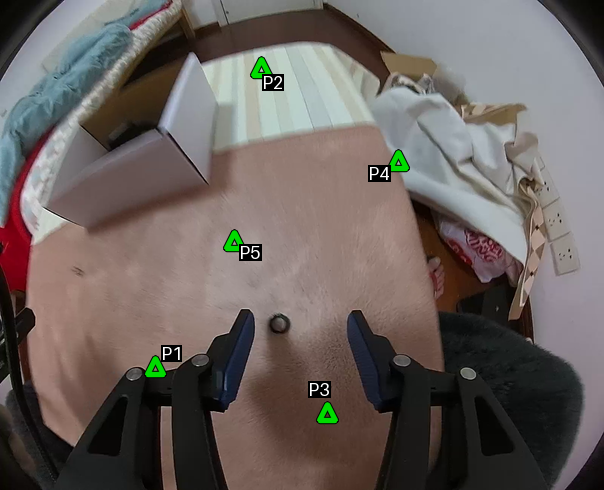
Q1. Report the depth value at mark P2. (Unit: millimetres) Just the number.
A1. 224

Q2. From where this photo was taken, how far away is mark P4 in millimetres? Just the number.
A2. 566

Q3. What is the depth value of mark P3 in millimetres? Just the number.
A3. 129

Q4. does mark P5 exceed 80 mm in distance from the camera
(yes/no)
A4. yes

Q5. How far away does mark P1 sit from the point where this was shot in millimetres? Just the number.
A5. 144

